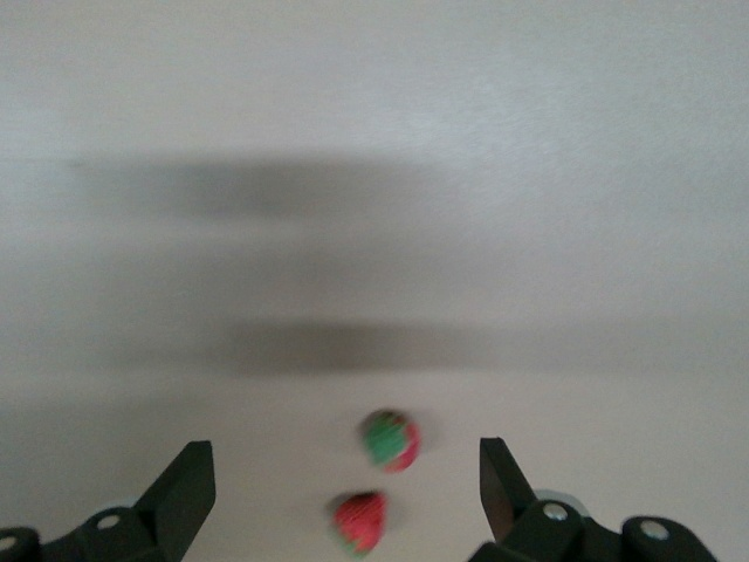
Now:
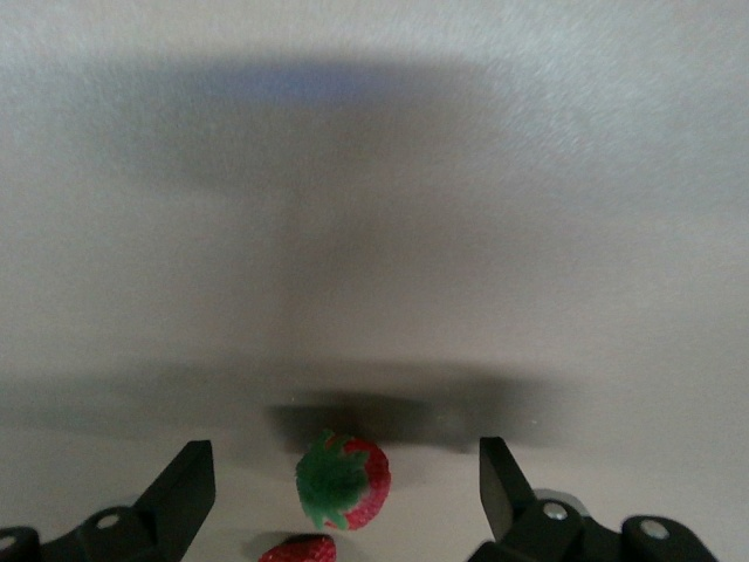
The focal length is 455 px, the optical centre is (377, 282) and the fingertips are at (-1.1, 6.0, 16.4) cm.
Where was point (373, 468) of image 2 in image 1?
[405, 434]
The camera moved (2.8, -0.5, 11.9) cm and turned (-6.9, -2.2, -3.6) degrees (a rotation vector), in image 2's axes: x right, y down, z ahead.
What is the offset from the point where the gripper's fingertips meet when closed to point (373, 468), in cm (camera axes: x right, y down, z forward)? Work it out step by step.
Same point in image 1: (405, 434)
Lens distortion: small
Without the rotation = (405, 434) rotated by (6.9, 2.2, 3.6) degrees = (414, 377)
Shift in y = 377 - 468 = -91 px
Pixels from centre = 377 - 282 = 95 px
Depth = (focal length * move down - pixels from centre * move ahead) / shift = (455 * (-0.5) - 95 * 11.9) / (-91) = (-227.5 - 1130.5) / (-91) = -1358 / (-91) = 14.9 cm
Right of the camera = (x - centre x) * depth / focal length = (373 - 377) * 14.9 / 455 = -0.1 cm
Down from the camera = (y - centre y) * depth / focal length = (468 - 282) * 14.9 / 455 = 6.1 cm
Offset = (right, down, depth) - fingertips = (-0.1, 6.1, 14.9) - (-1.1, 6.0, 16.4) = (1.0, 0.1, -1.5) cm
Between the fingers? yes
